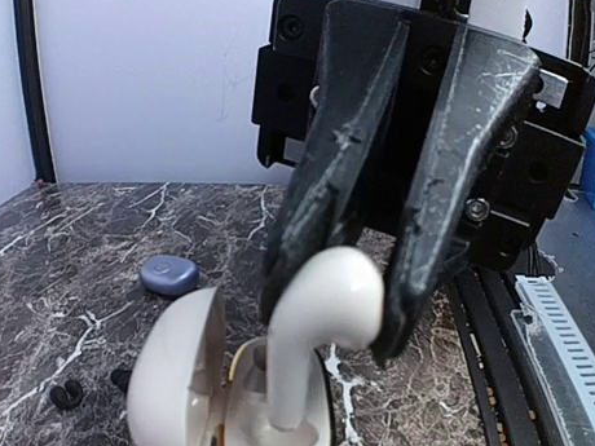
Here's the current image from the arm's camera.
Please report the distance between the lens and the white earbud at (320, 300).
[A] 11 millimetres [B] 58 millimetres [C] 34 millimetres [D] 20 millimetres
B
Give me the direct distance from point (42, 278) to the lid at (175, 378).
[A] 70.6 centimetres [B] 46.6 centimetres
B
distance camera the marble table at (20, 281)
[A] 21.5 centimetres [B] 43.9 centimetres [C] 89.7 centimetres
B
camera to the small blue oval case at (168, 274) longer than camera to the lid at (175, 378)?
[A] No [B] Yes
B
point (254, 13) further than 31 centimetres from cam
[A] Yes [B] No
A
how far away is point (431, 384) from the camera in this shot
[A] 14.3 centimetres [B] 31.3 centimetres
B
